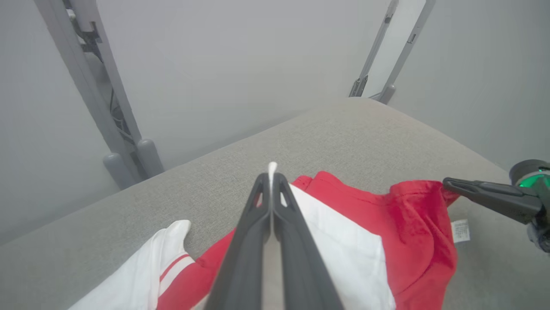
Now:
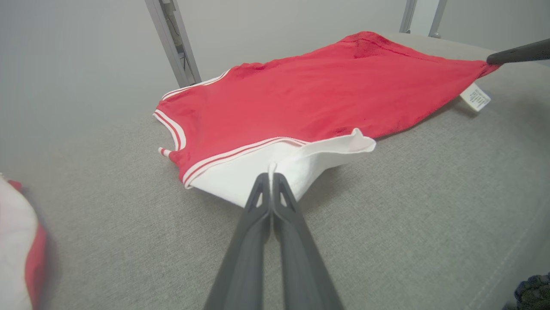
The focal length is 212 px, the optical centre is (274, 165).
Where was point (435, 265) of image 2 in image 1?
out of view
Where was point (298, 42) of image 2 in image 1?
[258, 83]
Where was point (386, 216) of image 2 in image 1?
out of view
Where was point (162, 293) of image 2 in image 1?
out of view
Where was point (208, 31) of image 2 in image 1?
[142, 67]
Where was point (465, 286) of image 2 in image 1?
out of view
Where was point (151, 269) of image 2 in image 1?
out of view
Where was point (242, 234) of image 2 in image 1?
on the gripper
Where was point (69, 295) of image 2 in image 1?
out of view
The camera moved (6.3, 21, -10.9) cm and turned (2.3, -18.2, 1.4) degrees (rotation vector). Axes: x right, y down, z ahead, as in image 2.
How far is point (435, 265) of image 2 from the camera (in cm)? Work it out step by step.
Same point in image 1: out of view, so can't triangulate
Estimated depth ≈ 14.8 cm
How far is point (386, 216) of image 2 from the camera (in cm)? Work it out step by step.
Same point in image 1: out of view, so can't triangulate
Estimated depth ≈ 17.5 cm
